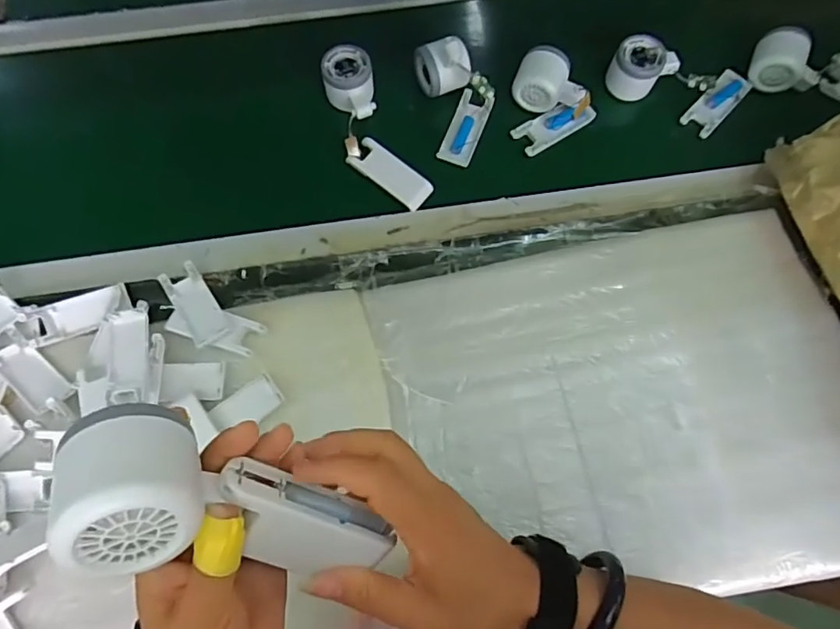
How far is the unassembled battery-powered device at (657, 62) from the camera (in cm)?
66.0
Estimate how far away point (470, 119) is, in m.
0.593
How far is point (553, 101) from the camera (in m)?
0.609
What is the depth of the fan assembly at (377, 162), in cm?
62.9
